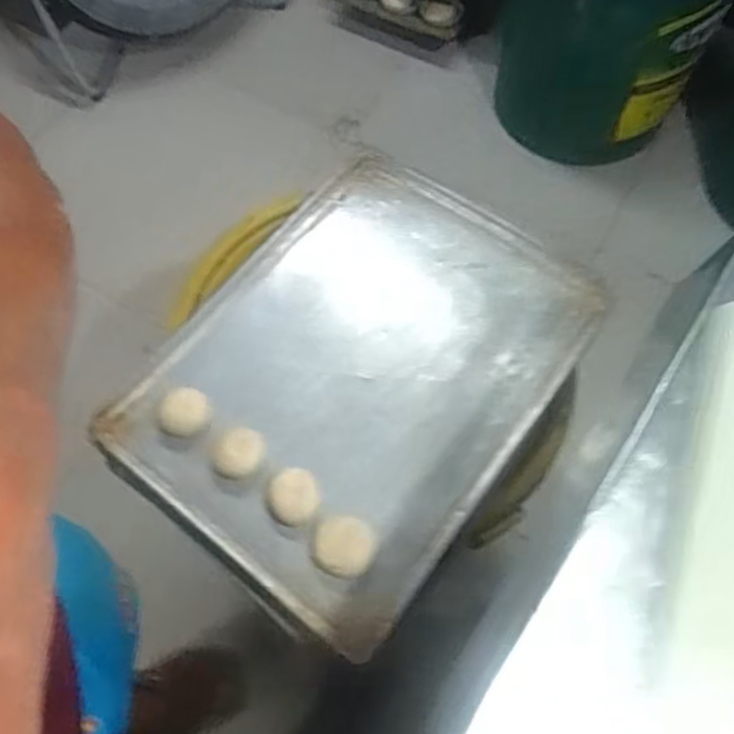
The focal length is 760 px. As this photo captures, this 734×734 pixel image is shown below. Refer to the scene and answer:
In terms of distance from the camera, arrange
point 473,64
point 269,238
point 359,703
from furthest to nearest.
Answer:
point 473,64 > point 359,703 > point 269,238

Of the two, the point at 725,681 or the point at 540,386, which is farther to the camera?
the point at 540,386

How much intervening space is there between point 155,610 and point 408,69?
1.168m

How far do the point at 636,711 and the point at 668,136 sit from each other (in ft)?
4.136

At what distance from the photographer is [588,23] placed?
131.5 cm

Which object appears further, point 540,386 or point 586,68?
point 586,68

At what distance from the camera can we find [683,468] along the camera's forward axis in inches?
18.76

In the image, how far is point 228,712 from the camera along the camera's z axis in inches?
44.74

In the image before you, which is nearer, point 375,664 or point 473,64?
point 375,664

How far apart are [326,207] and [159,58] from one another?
3.087 feet

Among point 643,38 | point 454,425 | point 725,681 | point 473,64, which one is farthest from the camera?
point 473,64

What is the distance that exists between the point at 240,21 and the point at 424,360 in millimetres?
1137

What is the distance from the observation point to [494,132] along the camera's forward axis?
5.065 feet

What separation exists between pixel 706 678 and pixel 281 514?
36.4 cm

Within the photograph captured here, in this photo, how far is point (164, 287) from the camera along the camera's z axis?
134.7 cm

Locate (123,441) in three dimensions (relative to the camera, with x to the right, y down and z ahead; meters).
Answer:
(-0.232, 0.070, 0.720)

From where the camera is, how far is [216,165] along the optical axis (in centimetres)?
170.4

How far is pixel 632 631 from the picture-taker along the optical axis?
439 mm

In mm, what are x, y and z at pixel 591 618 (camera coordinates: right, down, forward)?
(122, 136, 441)

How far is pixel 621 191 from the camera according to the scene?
1.502m

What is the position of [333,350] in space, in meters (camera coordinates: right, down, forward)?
(-0.035, -0.018, 0.774)

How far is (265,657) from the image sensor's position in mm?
1170

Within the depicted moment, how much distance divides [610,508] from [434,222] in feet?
1.493
